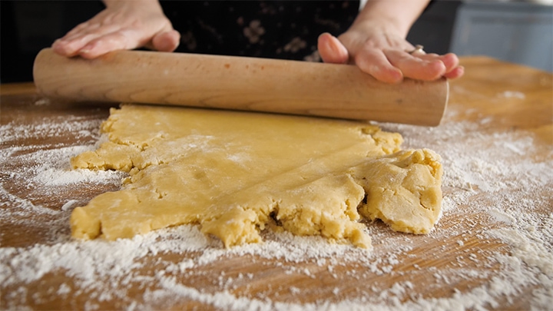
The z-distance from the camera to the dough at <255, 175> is 48.4cm.
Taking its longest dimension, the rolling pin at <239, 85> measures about 42.6cm.
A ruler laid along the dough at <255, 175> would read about 30.6cm.
